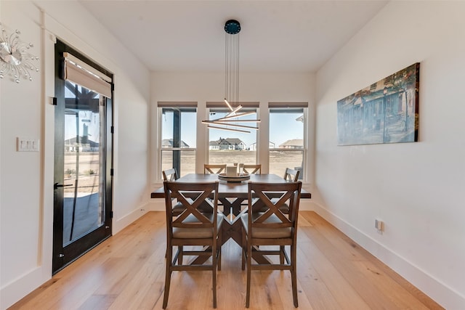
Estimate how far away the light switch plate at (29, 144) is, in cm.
165.7
